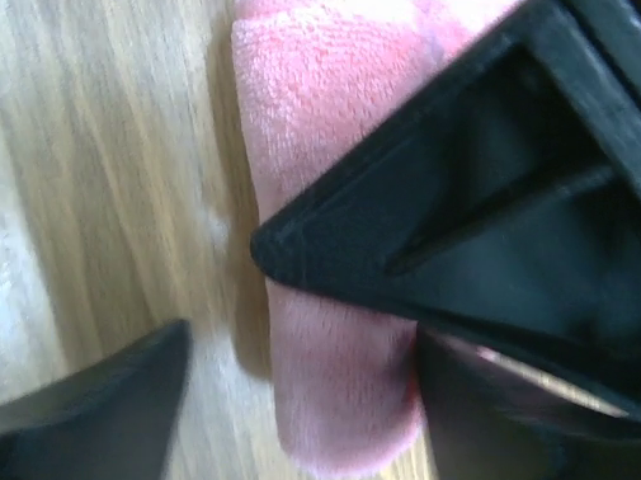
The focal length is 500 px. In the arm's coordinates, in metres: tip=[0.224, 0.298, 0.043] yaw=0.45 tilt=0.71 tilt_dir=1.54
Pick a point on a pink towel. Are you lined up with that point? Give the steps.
Pink towel: pixel (305, 140)
Spot straight below the gripper: (299, 329)
Error right in the picture: about -0.005 m
Error up in the picture: about 0.055 m
Picture right, in the arm's axes = (cos(yaw), sin(yaw)) = (cos(0.45), sin(0.45)) = (0.900, 0.435)
Picture up, in the arm's axes = (-sin(yaw), cos(yaw)) = (-0.435, 0.900)
Move = error right * picture right + error up * picture up = -0.005 * (0.900, 0.435) + 0.055 * (-0.435, 0.900) = (-0.028, 0.047) m
New position = tip + move = (0.224, 0.298) + (-0.028, 0.047) = (0.196, 0.345) m
Length of the move = sqrt((-0.028)^2 + 0.047^2) = 0.055 m
Lined up (within 0.02 m)? 0.055 >= 0.02, so no
